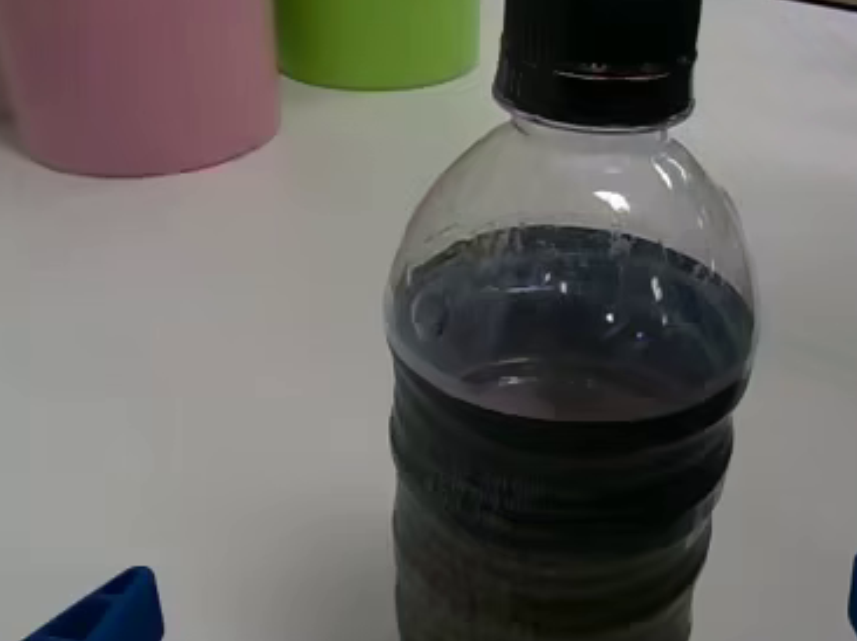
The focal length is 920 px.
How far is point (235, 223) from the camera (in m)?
0.458
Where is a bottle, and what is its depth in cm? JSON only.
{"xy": [570, 394], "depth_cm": 14.7}
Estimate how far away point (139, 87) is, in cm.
47.4
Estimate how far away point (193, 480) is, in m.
0.302
